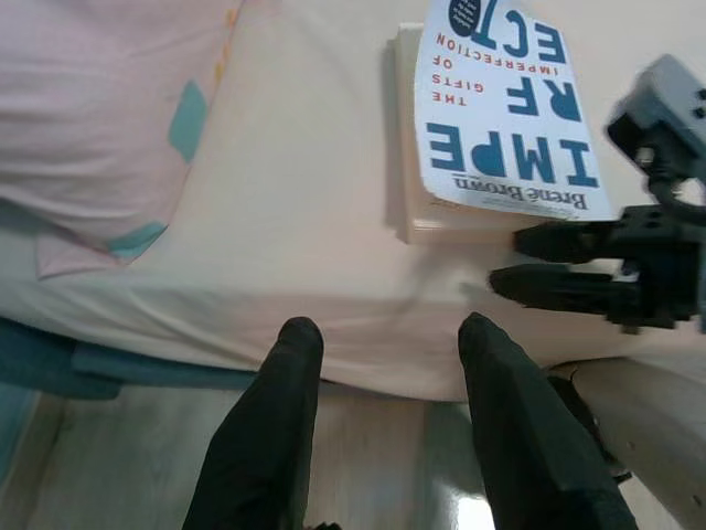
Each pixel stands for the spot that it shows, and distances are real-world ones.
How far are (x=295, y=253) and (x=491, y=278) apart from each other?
0.126 meters

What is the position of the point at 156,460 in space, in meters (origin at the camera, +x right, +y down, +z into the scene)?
(-0.282, 0.275, 0.626)

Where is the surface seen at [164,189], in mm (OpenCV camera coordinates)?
(-121, -49, 282)

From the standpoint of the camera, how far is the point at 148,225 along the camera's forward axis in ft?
0.937

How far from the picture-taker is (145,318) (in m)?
0.308

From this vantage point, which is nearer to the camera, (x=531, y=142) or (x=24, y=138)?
(x=24, y=138)

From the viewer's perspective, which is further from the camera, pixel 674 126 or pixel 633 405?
pixel 633 405

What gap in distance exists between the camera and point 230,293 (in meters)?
0.290

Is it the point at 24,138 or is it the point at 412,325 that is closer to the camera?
the point at 24,138

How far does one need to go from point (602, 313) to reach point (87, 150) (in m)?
0.280

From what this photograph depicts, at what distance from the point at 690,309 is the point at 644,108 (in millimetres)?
93

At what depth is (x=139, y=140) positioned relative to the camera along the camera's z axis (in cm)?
24.9

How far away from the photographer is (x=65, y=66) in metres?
0.207

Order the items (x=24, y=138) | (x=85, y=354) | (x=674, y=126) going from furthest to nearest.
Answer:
(x=85, y=354) → (x=24, y=138) → (x=674, y=126)

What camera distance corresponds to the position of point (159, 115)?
0.842ft

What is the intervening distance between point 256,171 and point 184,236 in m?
0.067

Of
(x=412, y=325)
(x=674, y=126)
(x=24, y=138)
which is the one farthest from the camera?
(x=412, y=325)

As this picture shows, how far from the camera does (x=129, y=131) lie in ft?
0.793

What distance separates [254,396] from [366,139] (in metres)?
0.275

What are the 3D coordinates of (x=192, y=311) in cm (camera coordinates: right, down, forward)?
(-11.1, 3.1, 30.2)

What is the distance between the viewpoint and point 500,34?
1.095ft

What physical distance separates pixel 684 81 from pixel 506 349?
0.166 m

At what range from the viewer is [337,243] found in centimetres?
29.2
